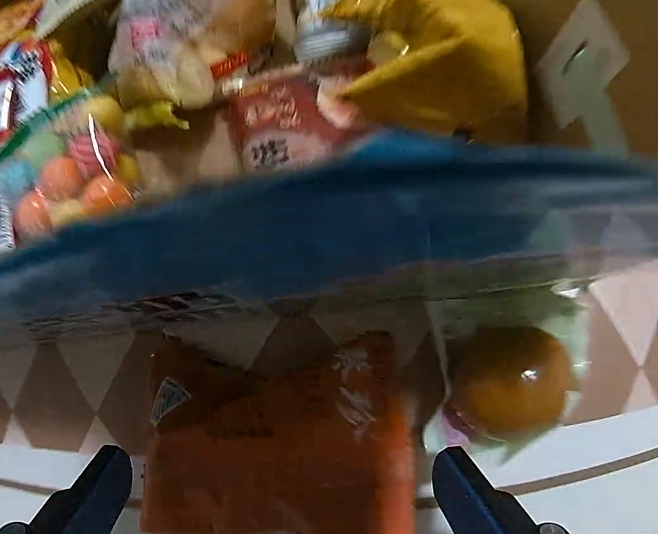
Q1. what's the real distance the spot at pixel (x=326, y=90) to the spot at pixel (x=79, y=132)
A. 13.3 cm
B. 9.1 cm
A1. B.

Q2. Between the spot at pixel (x=153, y=456) and the spot at pixel (x=325, y=519), what's the distance?
A. 16.1 cm
B. 9.6 cm
C. 5.7 cm
A2. C.

Q3. If you measured straight from the spot at pixel (x=119, y=346) to the spot at pixel (x=371, y=341) with a ruler, what would you get?
A. 37.4 cm
B. 72.1 cm
C. 19.4 cm
D. 10.1 cm
A3. D.

Q4. Depth reading at the spot at pixel (x=325, y=519)?
A. 9.7 cm
B. 18.7 cm
C. 36.1 cm
A4. A.

Q5. what depth is the spot at pixel (x=326, y=90) at
A. 3.6 cm
B. 5.6 cm
C. 13.4 cm
D. 8.7 cm
A5. C.

